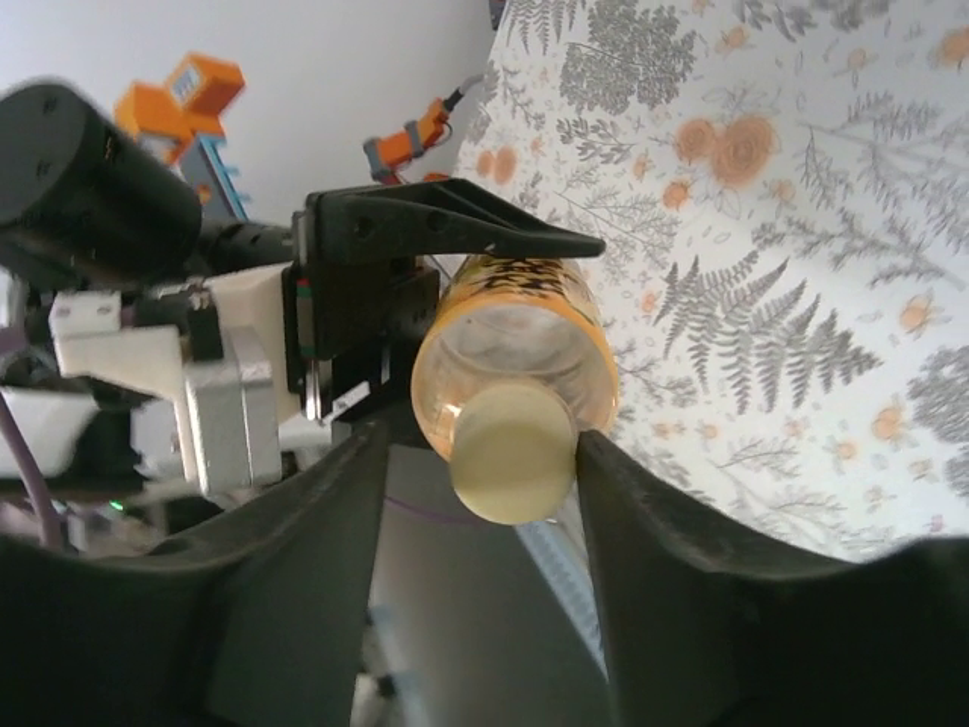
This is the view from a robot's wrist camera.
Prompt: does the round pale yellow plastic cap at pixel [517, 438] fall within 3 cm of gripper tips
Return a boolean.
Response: True

